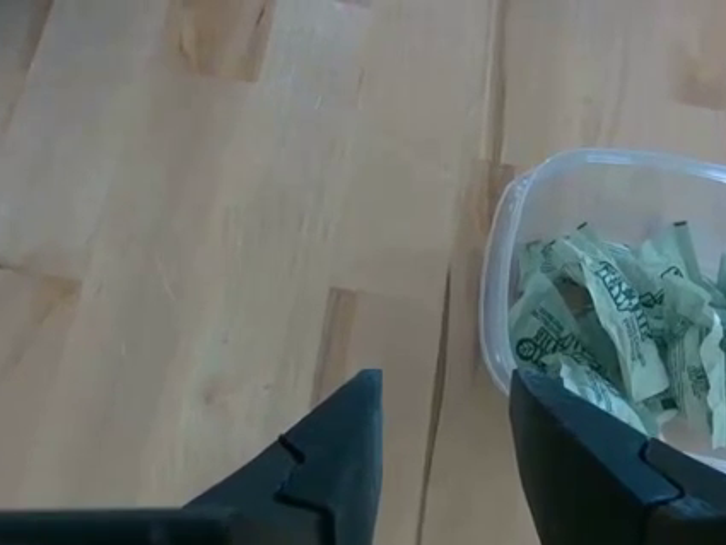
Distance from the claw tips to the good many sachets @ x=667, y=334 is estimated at 10 centimetres.
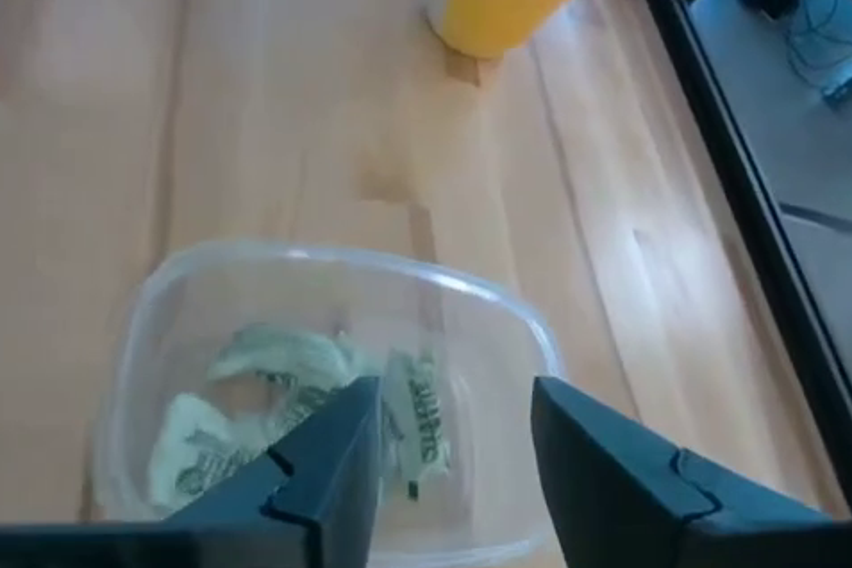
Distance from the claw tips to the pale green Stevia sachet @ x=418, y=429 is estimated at 9 centimetres.
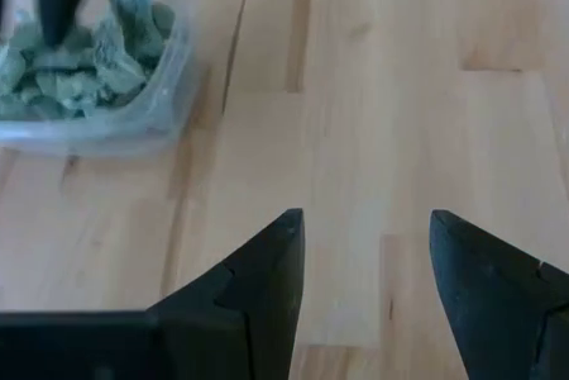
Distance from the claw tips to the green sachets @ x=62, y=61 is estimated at 19 centimetres.
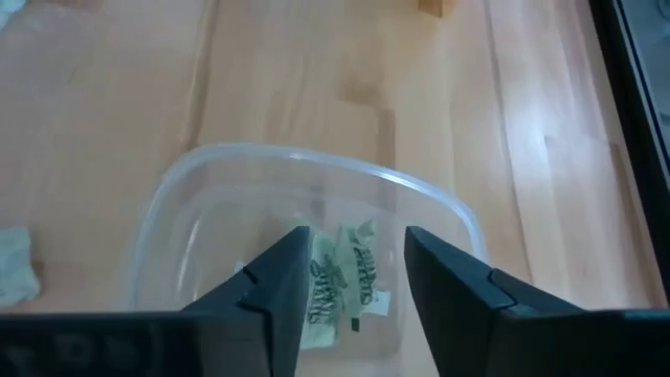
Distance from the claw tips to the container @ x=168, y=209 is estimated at 10 centimetres.
